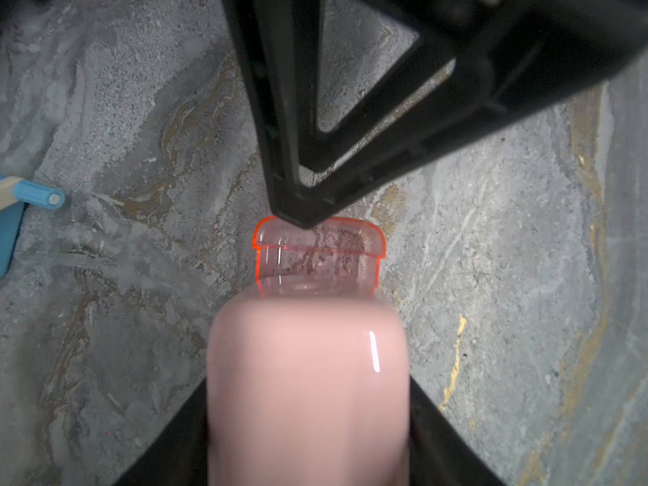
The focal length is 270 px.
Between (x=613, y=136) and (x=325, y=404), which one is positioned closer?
(x=325, y=404)

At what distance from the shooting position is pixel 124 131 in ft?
0.482

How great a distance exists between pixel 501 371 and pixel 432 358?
3.3 centimetres

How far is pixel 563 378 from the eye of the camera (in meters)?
0.138

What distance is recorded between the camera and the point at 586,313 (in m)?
0.137

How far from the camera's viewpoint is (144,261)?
148mm

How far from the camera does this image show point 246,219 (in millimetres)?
144

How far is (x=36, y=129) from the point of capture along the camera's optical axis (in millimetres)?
150

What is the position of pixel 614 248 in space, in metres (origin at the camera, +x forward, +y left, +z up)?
(0.136, -0.137, -0.002)

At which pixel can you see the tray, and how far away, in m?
[318, 256], 0.142 m

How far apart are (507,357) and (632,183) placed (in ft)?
0.319

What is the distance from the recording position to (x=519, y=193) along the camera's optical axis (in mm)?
137

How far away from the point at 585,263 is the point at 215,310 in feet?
0.609

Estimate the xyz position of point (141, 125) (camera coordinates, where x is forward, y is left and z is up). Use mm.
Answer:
(146, 103, 63)

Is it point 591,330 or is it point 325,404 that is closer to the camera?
point 325,404

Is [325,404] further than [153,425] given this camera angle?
No

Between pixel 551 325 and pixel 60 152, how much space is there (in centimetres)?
27.7

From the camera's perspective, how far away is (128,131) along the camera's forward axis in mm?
147

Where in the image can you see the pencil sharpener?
(305, 350)
